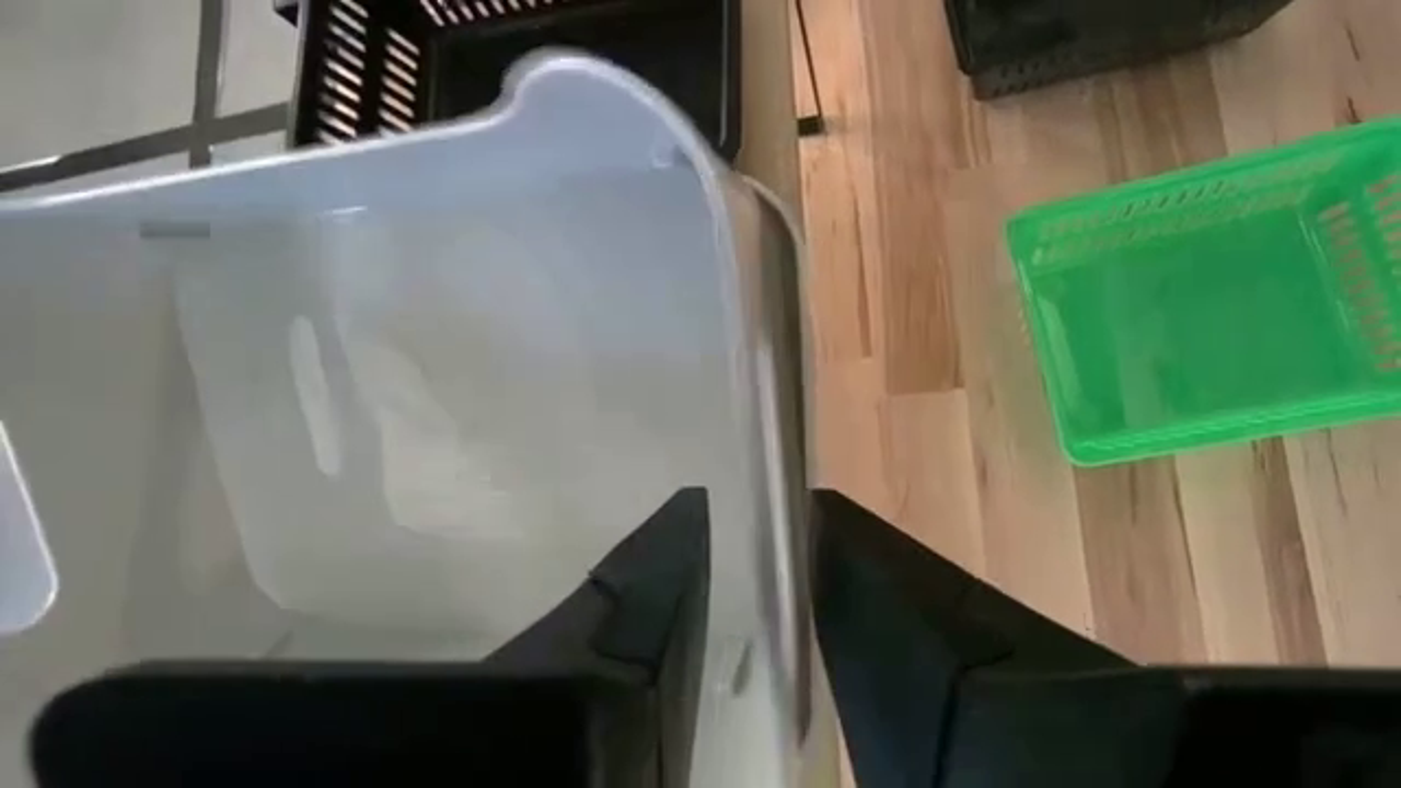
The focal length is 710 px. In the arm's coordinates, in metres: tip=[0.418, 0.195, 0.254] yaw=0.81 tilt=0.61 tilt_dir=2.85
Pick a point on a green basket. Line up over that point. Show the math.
Green basket: at (1209, 274)
Going straight down, the gripper lands at: (887, 531)
Offset right in the image ≈ 0.156 m
Offset up in the image ≈ 0.119 m
Image right, in the arm's axes = (cos(yaw), sin(yaw)) = (cos(0.81), sin(0.81)) = (0.689, 0.724)
Image up, in the arm's axes = (-sin(yaw), cos(yaw)) = (-0.724, 0.689)
Move = offset right × image right + offset up × image up = 0.156 × (0.689, 0.724) + 0.119 × (-0.724, 0.689) = (0.021, 0.195) m
Target = tip + move = (0.418, 0.195) + (0.021, 0.195) = (0.439, 0.390) m
Distance to move = √(0.021² + 0.195²) = 0.196 m
Lined up to begin with (within 0.02 m)? 0.196 ≥ 0.02, so no
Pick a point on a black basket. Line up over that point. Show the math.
Black basket: at (406, 58)
Going straight down, the gripper lands at: (887, 531)
Offset right in the image ≈ -0.166 m
Offset up in the image ≈ 0.187 m
Image right, in the arm's axes = (cos(yaw), sin(yaw)) = (cos(0.81), sin(0.81)) = (0.689, 0.724)
Image up, in the arm's axes = (-sin(yaw), cos(yaw)) = (-0.724, 0.689)
Move = offset right × image right + offset up × image up = -0.166 × (0.689, 0.724) + 0.187 × (-0.724, 0.689) = (-0.250, 0.009) m
Target = tip + move = (0.418, 0.195) + (-0.250, 0.009) = (0.168, 0.204) m
Distance to move = √((-0.250)² + 0.009²) = 0.250 m
Lined up to begin with (within 0.02 m)? 0.250 ≥ 0.02, so no
